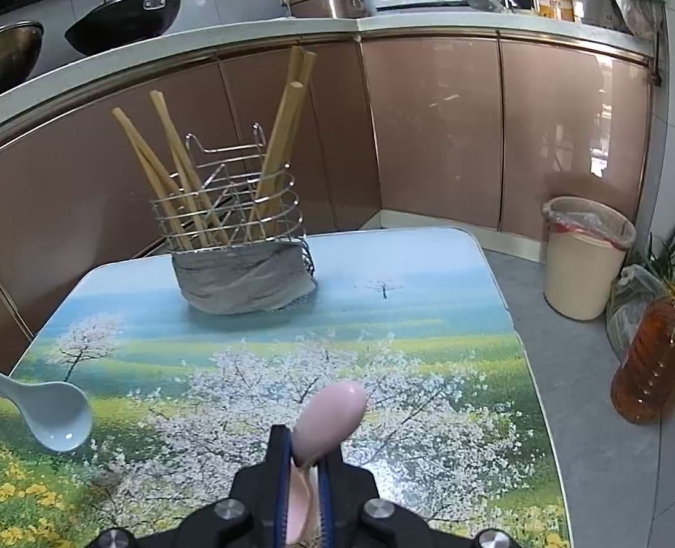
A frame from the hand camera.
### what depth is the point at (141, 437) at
It's 25.9 cm away.

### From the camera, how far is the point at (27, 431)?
26.6 cm.

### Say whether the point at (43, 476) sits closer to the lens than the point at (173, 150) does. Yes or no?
yes

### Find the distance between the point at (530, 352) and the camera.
Estimated at 85.6 cm.

